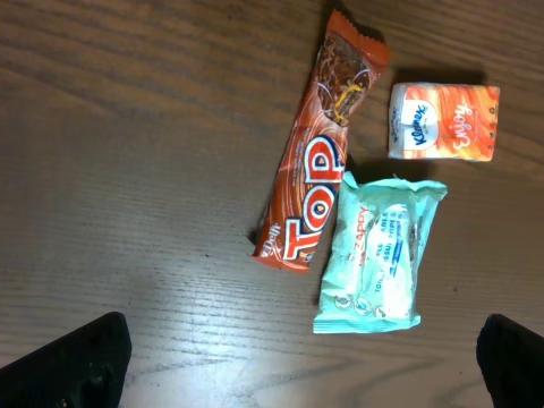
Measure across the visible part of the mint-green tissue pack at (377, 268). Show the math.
Real size ~ 12.2 cm
Edges: (365, 332), (395, 179)
Apparent size = sqrt((395 - 365)**2 + (332 - 179)**2) = 156 px
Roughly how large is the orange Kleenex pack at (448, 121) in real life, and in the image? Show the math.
Real size ~ 7.5 cm
Edges: (390, 119), (497, 123)
Apparent size = sqrt((497 - 390)**2 + (123 - 119)**2) = 107 px
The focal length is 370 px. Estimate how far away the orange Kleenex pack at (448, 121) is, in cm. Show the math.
Distance = focal length * real size / apparent size = 370 * 7.5 / 107 = 25.9 cm
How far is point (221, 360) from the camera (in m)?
0.30
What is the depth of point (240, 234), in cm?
27.3
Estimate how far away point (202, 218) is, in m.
0.27
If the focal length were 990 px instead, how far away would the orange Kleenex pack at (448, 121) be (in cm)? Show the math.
Distance = focal length * real size / apparent size = 990 * 7.5 / 107 = 69.4 cm
